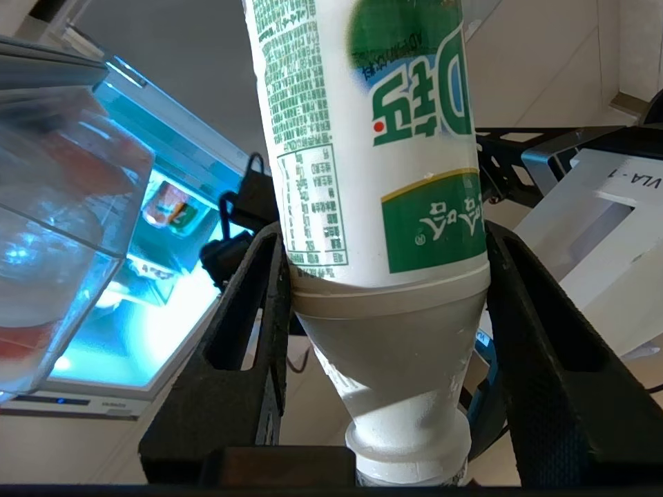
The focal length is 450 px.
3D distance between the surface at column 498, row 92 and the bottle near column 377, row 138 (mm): 1403
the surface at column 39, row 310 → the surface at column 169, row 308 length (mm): 923
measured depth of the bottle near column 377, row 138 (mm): 84
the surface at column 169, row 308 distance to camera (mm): 1136
